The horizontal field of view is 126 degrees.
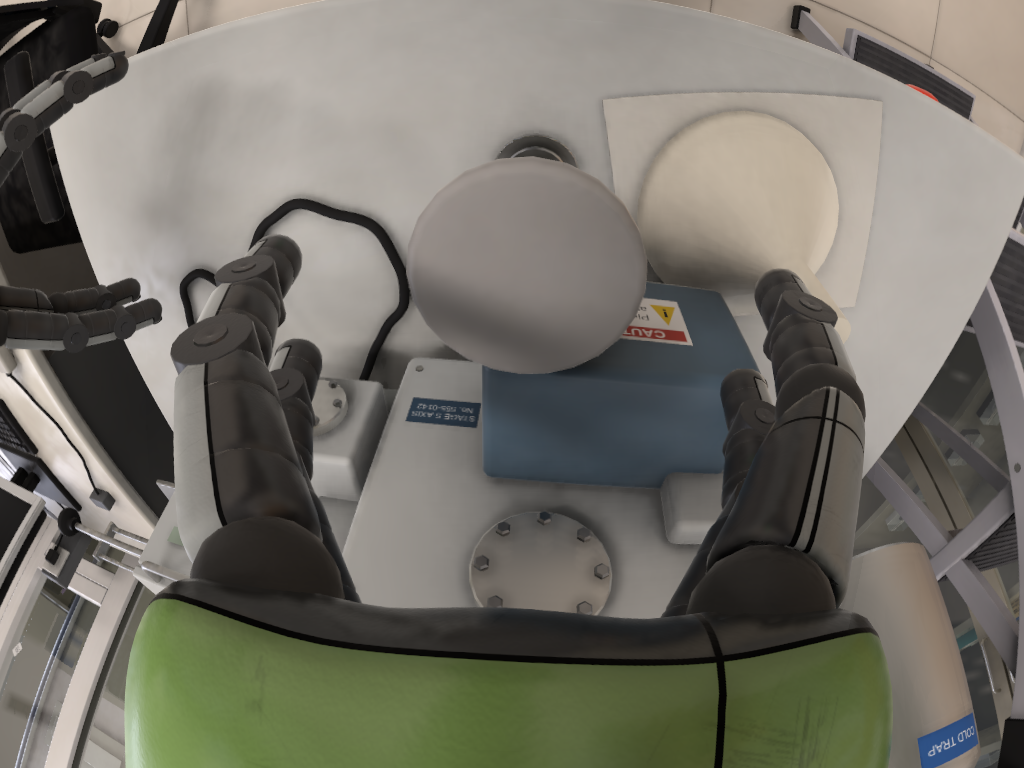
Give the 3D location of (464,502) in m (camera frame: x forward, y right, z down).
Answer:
(0.243, -0.025, 0.063)

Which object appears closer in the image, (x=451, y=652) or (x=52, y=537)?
(x=451, y=652)

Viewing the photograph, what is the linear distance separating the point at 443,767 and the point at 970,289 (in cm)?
51.0

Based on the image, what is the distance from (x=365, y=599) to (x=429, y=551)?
0.040m

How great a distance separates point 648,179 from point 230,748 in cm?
30.6

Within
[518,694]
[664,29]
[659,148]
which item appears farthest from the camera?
[659,148]

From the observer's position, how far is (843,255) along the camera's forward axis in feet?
0.926

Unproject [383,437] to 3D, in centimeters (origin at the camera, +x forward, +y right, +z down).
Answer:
(27.6, -7.8, 3.3)

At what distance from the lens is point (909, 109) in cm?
20.0

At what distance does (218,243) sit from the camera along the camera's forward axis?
321 mm

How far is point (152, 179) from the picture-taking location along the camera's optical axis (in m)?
0.280

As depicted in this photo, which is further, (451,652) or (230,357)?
(230,357)

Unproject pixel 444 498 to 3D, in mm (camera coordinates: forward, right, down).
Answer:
(244, -36, 61)

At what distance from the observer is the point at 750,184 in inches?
8.61

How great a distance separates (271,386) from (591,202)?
0.108m

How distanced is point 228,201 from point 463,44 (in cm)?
21.3

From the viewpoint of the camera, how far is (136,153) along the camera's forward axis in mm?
263

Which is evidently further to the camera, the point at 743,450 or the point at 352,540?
the point at 352,540

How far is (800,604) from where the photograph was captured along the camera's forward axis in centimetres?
3.9

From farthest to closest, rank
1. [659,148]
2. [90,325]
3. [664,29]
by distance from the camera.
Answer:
[659,148], [664,29], [90,325]

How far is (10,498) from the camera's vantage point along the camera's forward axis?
54.0cm

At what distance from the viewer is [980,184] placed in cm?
21.5

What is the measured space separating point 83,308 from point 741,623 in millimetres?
334
